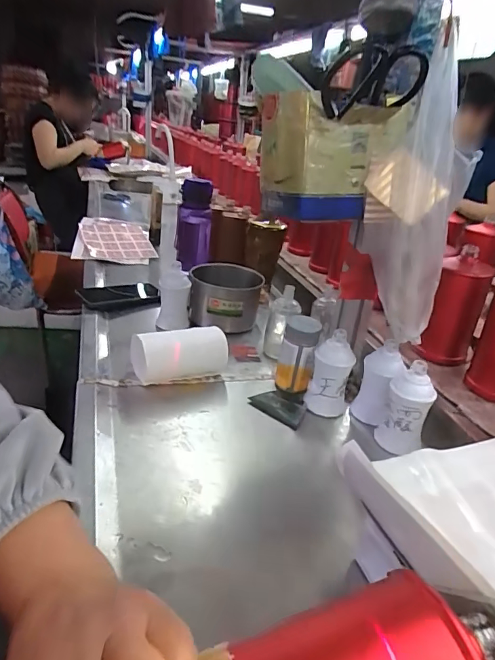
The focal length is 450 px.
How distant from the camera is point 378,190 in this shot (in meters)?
0.53

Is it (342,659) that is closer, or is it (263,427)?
(342,659)

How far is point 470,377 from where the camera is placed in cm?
71.1

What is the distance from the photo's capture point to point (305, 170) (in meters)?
0.51

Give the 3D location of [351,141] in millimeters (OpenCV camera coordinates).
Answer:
(117, -212, 506)

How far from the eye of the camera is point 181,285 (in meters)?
0.80

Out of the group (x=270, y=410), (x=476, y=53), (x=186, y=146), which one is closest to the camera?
(x=270, y=410)

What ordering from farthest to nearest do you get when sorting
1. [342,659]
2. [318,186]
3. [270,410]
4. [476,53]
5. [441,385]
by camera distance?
[476,53]
[441,385]
[270,410]
[318,186]
[342,659]

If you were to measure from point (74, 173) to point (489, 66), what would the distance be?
5.852ft

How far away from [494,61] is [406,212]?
51.17 inches

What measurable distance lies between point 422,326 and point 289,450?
24.7cm

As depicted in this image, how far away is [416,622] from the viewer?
0.23 metres

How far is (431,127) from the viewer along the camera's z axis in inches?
19.69

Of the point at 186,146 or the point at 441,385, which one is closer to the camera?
the point at 441,385

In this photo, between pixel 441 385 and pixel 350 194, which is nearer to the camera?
pixel 350 194

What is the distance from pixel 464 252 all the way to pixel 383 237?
24.0 cm

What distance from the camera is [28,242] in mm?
1677

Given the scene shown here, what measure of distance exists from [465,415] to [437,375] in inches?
4.86

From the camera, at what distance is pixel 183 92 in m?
1.85

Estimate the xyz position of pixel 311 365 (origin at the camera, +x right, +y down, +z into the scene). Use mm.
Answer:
(92, 51, 646)

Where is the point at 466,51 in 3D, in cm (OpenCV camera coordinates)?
(62.3, -79.1, 127.5)

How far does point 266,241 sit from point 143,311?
0.33 metres

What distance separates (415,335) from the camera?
0.51 metres
